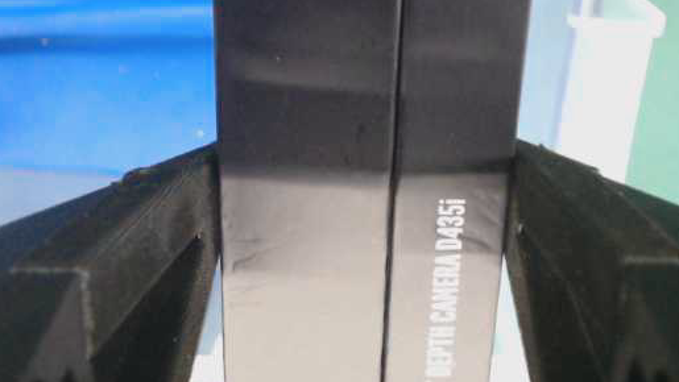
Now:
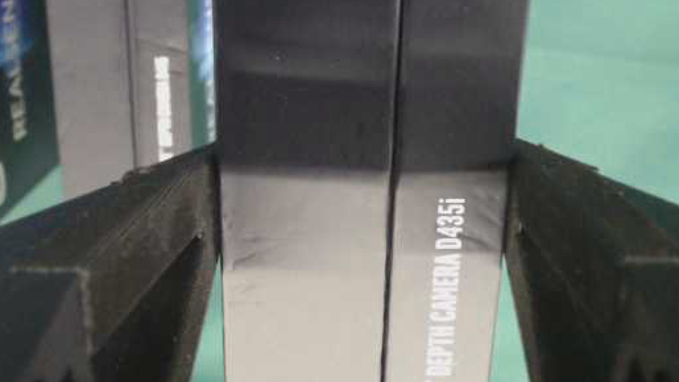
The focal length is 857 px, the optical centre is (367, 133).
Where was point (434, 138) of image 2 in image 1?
moved
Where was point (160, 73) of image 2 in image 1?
out of view
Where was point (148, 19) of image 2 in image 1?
out of view
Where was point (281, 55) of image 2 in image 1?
moved
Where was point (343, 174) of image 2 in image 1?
moved
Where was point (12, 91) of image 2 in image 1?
out of view
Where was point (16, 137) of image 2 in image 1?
out of view
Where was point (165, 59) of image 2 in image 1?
out of view
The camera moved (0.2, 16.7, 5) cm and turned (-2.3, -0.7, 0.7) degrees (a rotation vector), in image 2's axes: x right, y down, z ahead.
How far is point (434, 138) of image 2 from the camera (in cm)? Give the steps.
In image 1: it moved, so can't triangulate
Estimated depth ≈ 14.3 cm
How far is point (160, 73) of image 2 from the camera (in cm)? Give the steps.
In image 1: out of view, so can't triangulate
Estimated depth ≈ 33.5 cm
